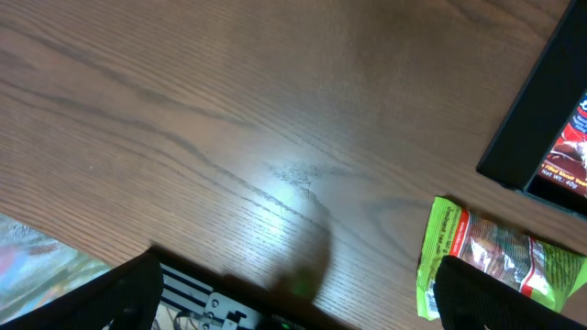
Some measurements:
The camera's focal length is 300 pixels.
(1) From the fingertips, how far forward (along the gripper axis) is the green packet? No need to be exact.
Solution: 15 centimeters
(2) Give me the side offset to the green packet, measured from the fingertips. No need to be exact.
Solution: 24 centimeters to the right
